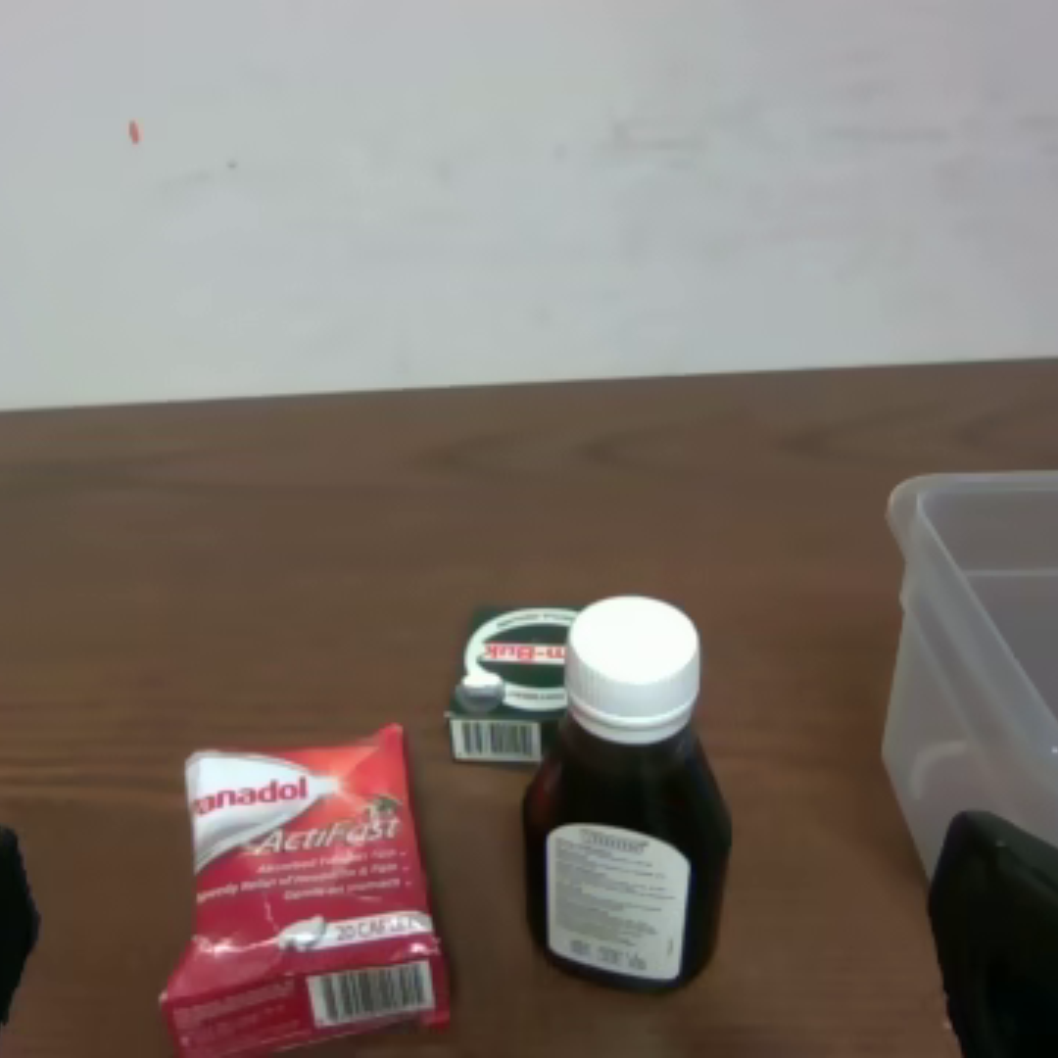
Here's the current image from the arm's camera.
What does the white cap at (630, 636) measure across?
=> Close to 2.9 centimeters.
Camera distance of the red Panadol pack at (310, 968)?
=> Its depth is about 23.6 centimeters.
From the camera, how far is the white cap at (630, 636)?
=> That's 21.4 centimeters.
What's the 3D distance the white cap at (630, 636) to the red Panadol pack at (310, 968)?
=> The distance is about 11.6 centimeters.
